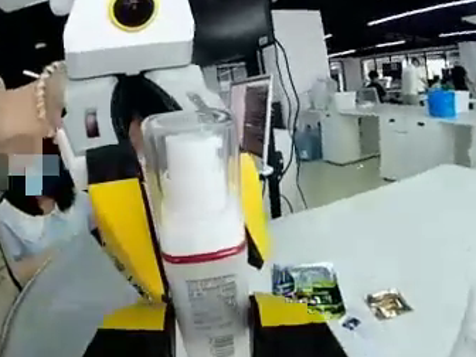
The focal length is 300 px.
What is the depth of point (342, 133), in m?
3.561
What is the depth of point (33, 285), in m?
0.282
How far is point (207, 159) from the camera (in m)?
0.079
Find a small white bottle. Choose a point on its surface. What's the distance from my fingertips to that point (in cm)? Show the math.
Where the fingertips would meet: at (238, 288), depth ~ 12.8 cm
Small white bottle: at (190, 145), depth ~ 7.7 cm
Forward = object depth - fingertip depth = 7.7 - 12.8 = -5.1 cm
Right of the fingertips ~ -1.7 cm
Down from the fingertips ~ -6.1 cm
Straight-line distance = sqrt(forward**2 + right**2 + down**2) = sqrt((-5.1)**2 + (-1.7)**2 + (-6.1)**2) = 8.1 cm
